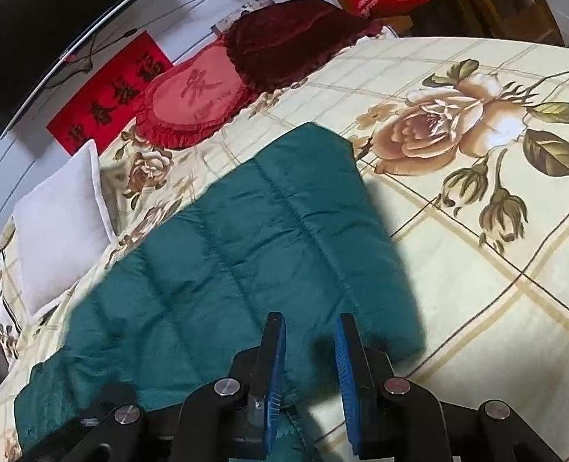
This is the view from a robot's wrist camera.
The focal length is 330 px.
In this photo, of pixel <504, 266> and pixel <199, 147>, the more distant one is pixel <199, 147>.
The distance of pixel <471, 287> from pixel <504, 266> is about 1.0 inches.
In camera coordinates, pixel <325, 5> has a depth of 37.8 inches.
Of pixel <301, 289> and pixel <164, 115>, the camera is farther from pixel <164, 115>.
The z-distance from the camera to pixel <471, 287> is 6.6 inches.
